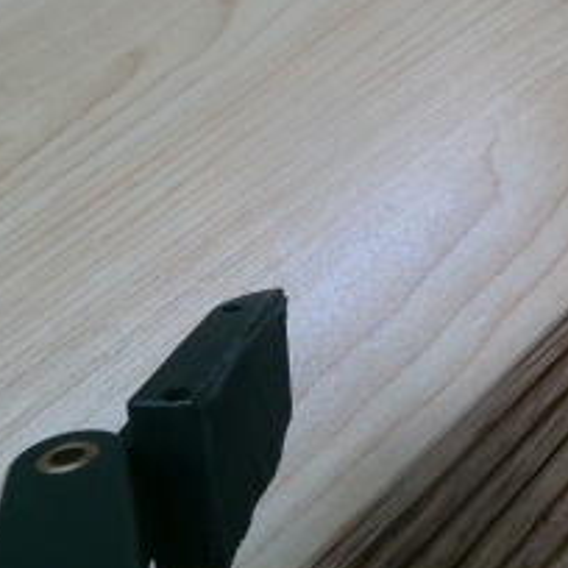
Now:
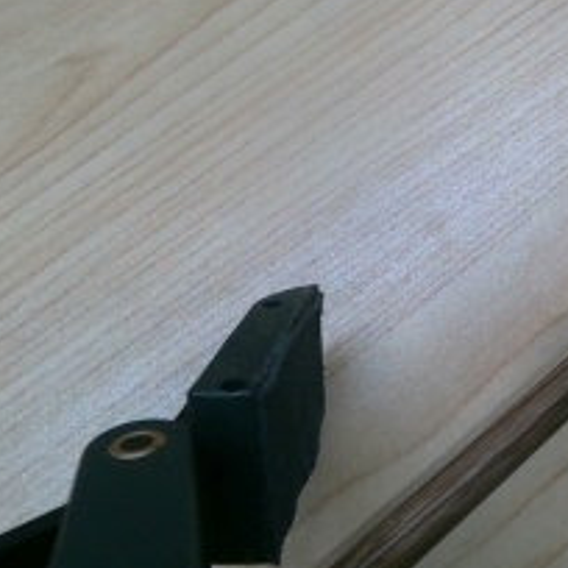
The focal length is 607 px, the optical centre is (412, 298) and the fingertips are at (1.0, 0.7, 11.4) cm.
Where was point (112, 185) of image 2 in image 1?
[10, 247]
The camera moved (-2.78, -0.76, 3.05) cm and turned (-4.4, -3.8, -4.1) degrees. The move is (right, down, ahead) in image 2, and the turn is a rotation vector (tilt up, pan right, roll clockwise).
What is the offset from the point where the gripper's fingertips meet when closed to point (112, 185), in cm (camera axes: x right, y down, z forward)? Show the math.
Same point in image 1: (10, 247)
Lens distortion: too large to triangulate
Depth by eye ≈ 12.3 cm
Right of the camera = (x - centre x) × depth / focal length = (112 - 412) × 12.3 / 607 = -6.1 cm
Down from the camera = (y - centre y) × depth / focal length = (185 - 298) × 12.3 / 607 = -2.3 cm
Offset = (right, down, depth) - fingertips = (-6.1, -2.3, 12.3) - (1.0, 0.7, 11.4) = (-7.1, -3.0, 0.9) cm
Would the fingertips close on that exact spot? no
